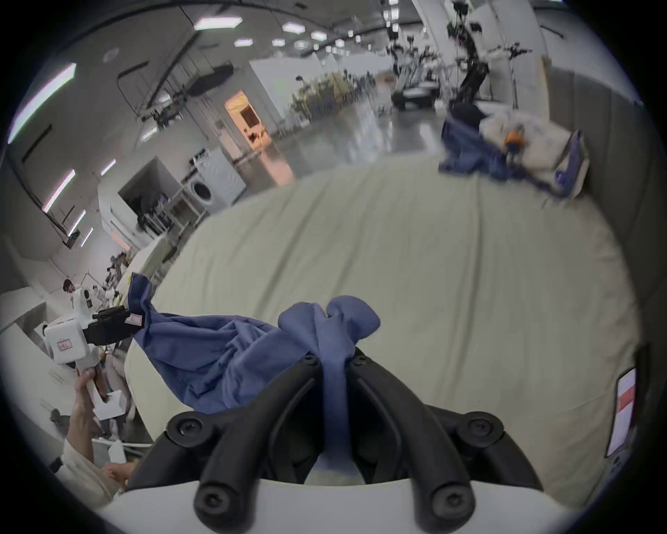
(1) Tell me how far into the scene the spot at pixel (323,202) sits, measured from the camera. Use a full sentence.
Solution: Seen from the camera, the spot at pixel (323,202) lies at a depth of 60.7 cm.
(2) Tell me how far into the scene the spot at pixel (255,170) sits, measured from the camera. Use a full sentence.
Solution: Seen from the camera, the spot at pixel (255,170) lies at a depth of 364.1 cm.
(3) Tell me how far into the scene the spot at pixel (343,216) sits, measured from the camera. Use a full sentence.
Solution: Seen from the camera, the spot at pixel (343,216) lies at a depth of 51.7 cm.
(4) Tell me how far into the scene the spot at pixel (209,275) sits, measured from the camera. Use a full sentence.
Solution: Seen from the camera, the spot at pixel (209,275) lies at a depth of 64.4 cm.
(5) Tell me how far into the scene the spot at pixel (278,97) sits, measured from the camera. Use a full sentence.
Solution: Seen from the camera, the spot at pixel (278,97) lies at a depth of 468.4 cm.
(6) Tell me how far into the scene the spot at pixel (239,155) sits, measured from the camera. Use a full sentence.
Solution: Seen from the camera, the spot at pixel (239,155) lies at a depth of 610.0 cm.
